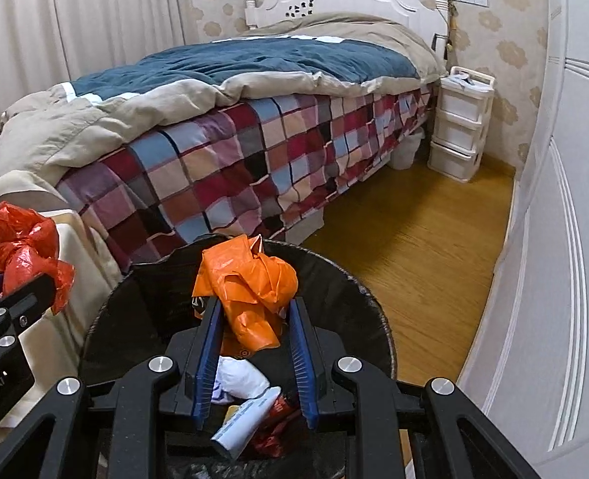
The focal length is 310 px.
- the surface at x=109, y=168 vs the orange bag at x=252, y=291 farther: The surface at x=109, y=168
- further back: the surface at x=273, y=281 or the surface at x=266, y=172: The surface at x=266, y=172
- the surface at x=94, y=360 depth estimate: 21.6 centimetres
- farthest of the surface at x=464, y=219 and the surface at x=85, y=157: The surface at x=464, y=219
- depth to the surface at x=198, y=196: 54.8 centimetres
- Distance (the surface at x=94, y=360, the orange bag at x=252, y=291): 20.9 centimetres
